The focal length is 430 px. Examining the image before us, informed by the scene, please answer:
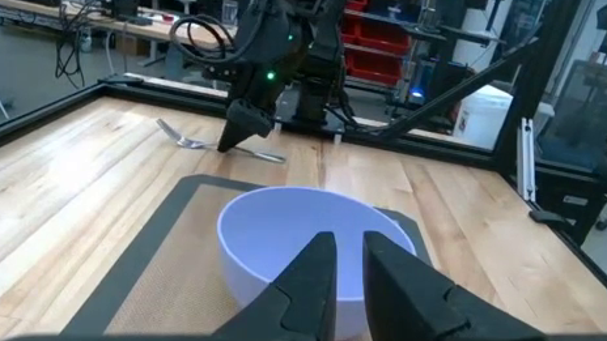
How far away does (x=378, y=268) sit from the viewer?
0.09 meters

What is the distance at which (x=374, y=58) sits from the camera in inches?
138.48

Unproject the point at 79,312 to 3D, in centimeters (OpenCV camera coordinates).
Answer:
(-16.1, 10.3, 30.4)

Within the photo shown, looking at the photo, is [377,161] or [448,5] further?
[448,5]

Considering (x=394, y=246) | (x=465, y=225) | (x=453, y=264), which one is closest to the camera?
(x=394, y=246)

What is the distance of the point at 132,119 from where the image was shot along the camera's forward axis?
26.53 inches

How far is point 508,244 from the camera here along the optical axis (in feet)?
1.71

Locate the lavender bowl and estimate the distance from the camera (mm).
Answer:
(274,231), 370 mm

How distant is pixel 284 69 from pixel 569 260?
0.43 metres

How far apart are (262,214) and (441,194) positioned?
0.36 m

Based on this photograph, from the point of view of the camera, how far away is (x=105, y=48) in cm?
342.0

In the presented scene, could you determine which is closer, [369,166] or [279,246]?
[279,246]

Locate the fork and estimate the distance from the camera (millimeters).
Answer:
(195,144), 625 millimeters

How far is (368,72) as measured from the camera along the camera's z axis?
3555mm

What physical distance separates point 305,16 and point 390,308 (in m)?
0.48

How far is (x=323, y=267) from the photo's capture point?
0.269ft

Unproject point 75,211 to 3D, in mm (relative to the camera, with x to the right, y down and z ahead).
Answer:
(-224, 40, 418)

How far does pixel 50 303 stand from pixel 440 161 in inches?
25.16

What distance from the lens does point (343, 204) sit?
0.38 metres
